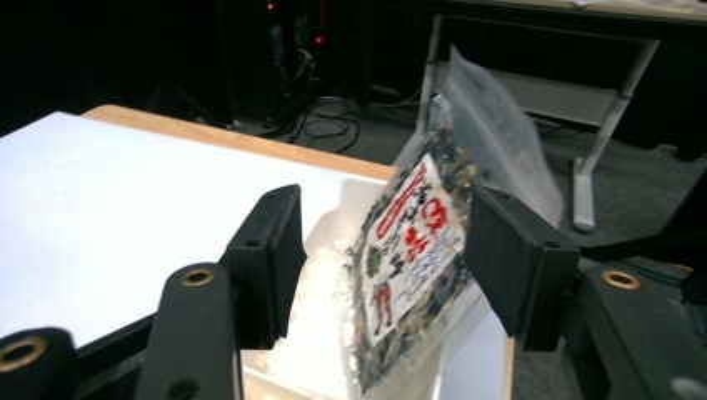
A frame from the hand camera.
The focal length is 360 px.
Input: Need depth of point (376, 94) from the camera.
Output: Estimated at 82.5 inches.
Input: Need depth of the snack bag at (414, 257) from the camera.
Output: Estimated at 9.9 inches.
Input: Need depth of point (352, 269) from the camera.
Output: Estimated at 13.8 inches.
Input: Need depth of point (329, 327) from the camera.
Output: Estimated at 13.0 inches.
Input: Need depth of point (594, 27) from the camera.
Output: Estimated at 33.1 inches.
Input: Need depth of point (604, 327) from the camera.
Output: Estimated at 2.3 inches.
